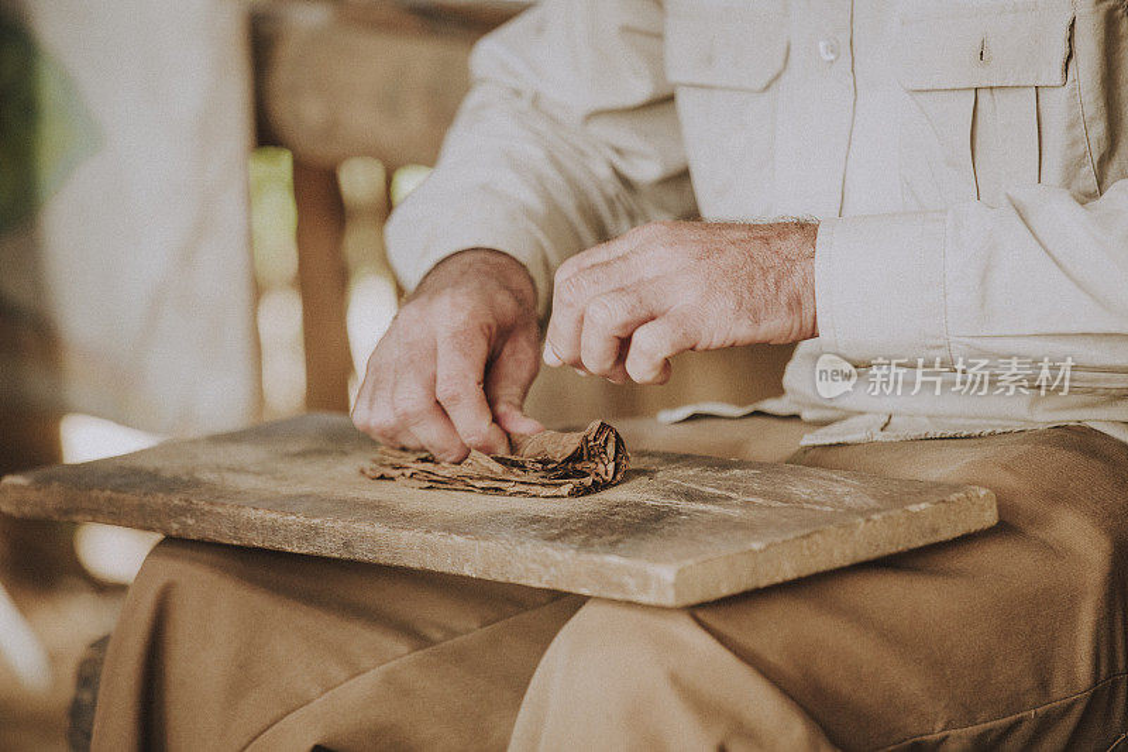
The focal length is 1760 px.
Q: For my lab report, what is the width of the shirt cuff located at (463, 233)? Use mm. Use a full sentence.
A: A gripper closing on the shirt cuff located at (463, 233) needs an opening of about 88 mm.
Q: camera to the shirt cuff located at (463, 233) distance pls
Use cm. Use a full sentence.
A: The camera is separated from the shirt cuff located at (463, 233) by 92.9 cm.
